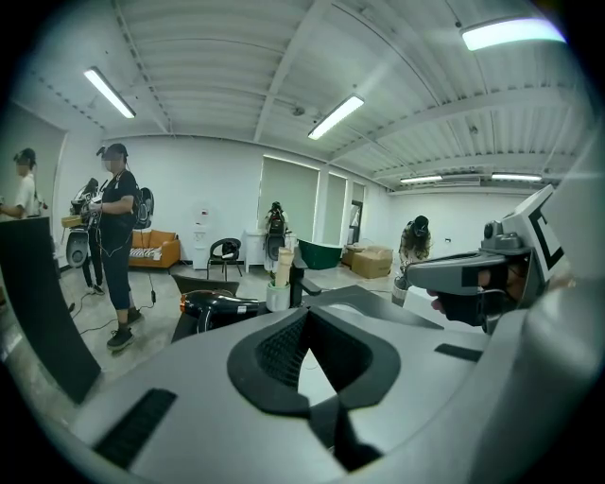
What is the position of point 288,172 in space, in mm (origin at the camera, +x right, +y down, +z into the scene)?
(-367, -1596, 3197)

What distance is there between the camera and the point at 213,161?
2320mm

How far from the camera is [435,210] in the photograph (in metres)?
3.443

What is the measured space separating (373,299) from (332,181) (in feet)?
12.248

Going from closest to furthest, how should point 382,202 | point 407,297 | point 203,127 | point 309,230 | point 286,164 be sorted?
point 407,297, point 203,127, point 286,164, point 309,230, point 382,202

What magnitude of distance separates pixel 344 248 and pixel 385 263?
109.7 centimetres

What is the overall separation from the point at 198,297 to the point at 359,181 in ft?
15.527

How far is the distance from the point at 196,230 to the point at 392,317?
285.1cm

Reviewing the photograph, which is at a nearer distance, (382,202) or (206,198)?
(206,198)

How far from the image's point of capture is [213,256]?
203.3 cm

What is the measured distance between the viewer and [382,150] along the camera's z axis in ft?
8.507

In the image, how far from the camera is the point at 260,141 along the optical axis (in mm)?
2509

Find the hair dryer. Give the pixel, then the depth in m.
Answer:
(222, 305), 0.345 m

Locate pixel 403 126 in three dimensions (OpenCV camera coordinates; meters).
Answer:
(1.507, -1.732, 1.568)

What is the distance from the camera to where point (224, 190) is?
8.318ft

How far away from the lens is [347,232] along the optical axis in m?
4.199

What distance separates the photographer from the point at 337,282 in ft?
8.451

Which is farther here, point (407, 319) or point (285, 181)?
point (285, 181)
